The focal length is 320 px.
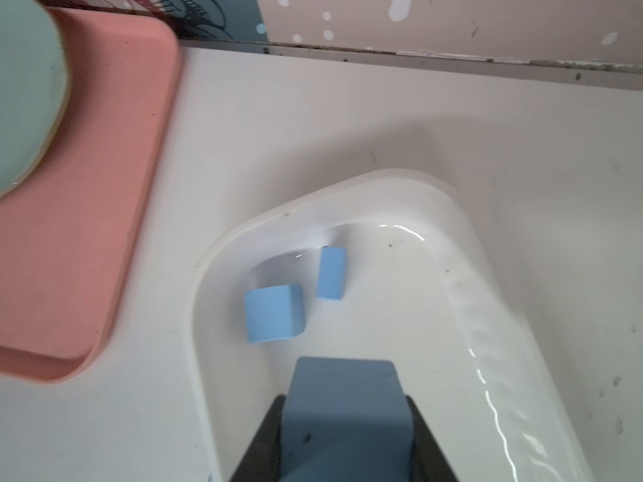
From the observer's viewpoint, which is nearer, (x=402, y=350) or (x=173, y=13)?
(x=402, y=350)

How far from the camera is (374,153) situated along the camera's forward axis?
0.241 m

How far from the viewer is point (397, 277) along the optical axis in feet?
0.726

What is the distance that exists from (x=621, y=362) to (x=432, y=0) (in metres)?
0.266

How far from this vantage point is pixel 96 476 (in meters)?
0.236

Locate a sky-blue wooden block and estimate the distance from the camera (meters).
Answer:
(344, 421), 0.076 meters

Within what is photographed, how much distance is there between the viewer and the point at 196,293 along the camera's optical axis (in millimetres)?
184

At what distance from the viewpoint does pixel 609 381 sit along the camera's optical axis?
0.198 meters

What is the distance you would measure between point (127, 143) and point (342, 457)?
276 millimetres

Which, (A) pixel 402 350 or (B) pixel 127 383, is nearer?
(A) pixel 402 350

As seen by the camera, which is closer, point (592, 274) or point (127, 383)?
point (592, 274)

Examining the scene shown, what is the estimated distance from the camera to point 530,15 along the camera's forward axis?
224 mm

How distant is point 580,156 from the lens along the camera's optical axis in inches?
8.68

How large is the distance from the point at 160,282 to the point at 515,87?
0.300 m

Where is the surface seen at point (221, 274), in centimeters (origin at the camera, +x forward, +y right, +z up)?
(19.9, -5.8, -1.8)

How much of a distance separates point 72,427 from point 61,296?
86 millimetres

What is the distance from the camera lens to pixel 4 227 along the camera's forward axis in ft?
0.889

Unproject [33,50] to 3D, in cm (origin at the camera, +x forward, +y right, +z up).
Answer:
(27.8, -23.6, 14.7)
